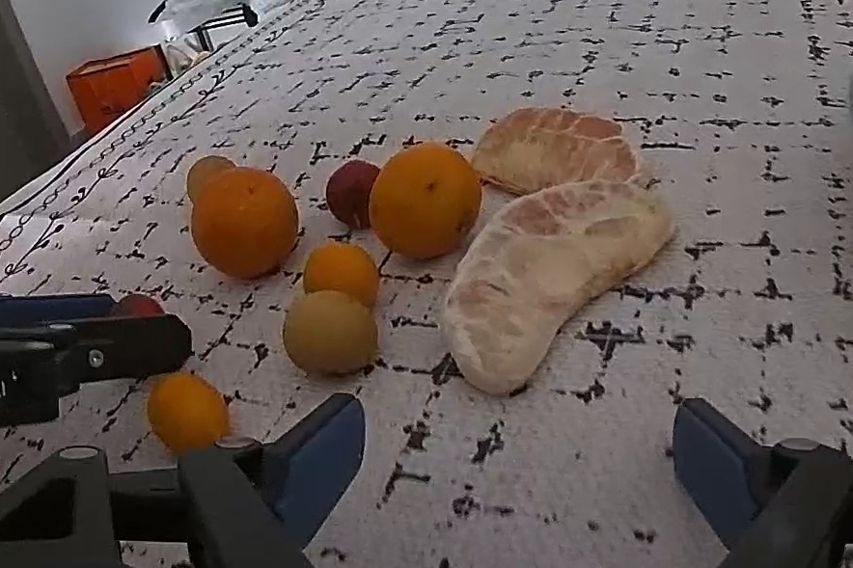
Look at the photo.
[request] Which object has the smaller footprint in reality, the yellow-brown round fruit at 327,333 or the peeled pomelo segment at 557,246?
[reply] The yellow-brown round fruit.
[request] Considering only the vertical axis of the image, is the yellow-brown round fruit at 327,333 down or up from the peeled pomelo segment?
[reply] Down.
[request] Measured against the peeled pomelo segment, does the yellow-brown round fruit at 327,333 sit left or right in the frame?
[reply] Left.
